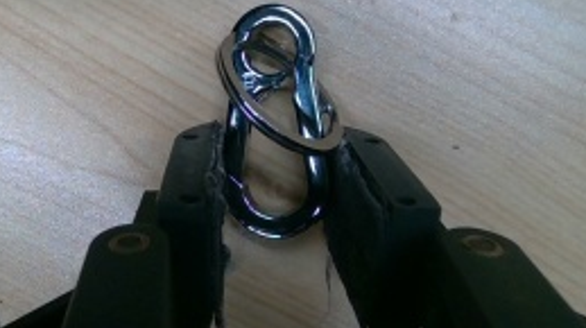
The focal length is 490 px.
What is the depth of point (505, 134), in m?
0.112
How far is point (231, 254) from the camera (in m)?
0.113
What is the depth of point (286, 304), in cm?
11.5
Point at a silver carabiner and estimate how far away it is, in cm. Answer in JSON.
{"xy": [252, 84], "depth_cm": 9.0}
